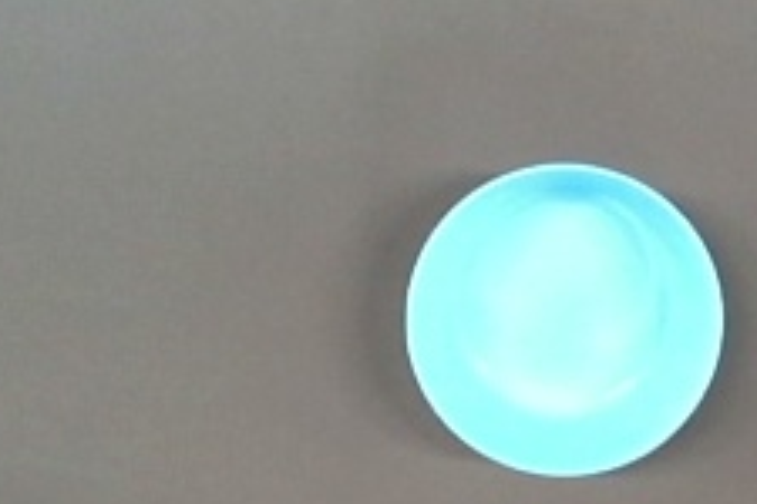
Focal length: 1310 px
how wide is the blue bowl, more than 200 mm? Return a boolean. Answer: False
How far into the scene is the blue bowl, counting from the camera? Answer: 525 mm or so.
